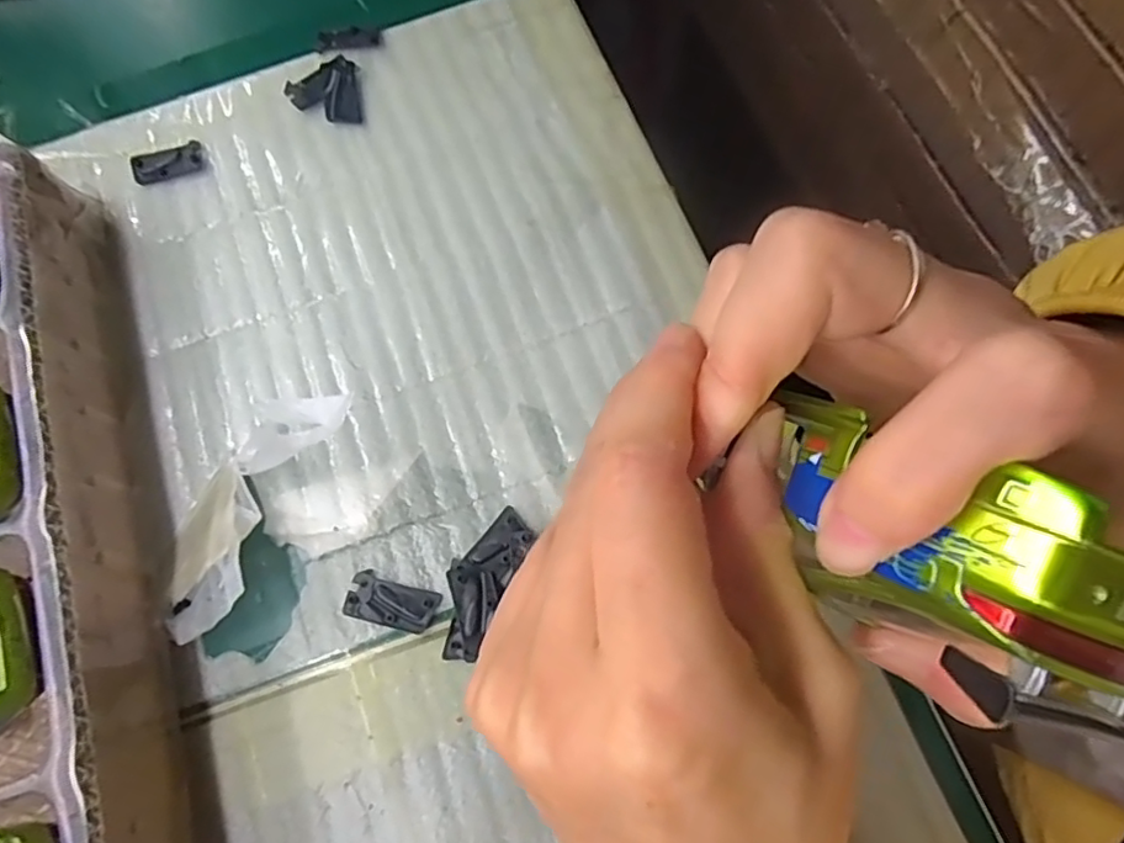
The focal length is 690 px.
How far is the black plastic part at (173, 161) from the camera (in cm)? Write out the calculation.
Edges: (132, 175), (206, 155)
Real size ~ 3.5 cm
Size in the image = sqrt((206 - 132)**2 + (175 - 155)**2) = 77 px
Distance from the camera = focal length * real size / size in the image = 690 * 3.5 / 77 = 31.4 cm
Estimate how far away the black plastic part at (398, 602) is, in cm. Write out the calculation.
Edges: (348, 590), (436, 619)
Real size ~ 3.5 cm
Size in the image = sqrt((436 - 348)**2 + (619 - 590)**2) = 93 px
Distance from the camera = focal length * real size / size in the image = 690 * 3.5 / 93 = 26.0 cm
